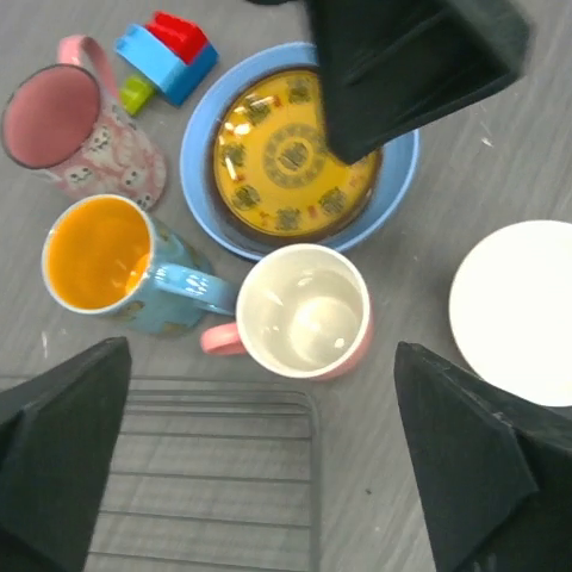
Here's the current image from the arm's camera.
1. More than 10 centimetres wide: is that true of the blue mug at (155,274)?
no
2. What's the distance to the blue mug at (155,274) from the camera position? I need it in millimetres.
approximately 338 millimetres
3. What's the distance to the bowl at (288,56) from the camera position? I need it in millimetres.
approximately 445 millimetres
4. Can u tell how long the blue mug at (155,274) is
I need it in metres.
approximately 0.132 metres
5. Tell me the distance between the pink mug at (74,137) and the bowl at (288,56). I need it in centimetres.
approximately 19.7 centimetres
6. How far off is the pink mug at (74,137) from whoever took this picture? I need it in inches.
approximately 14.7 inches
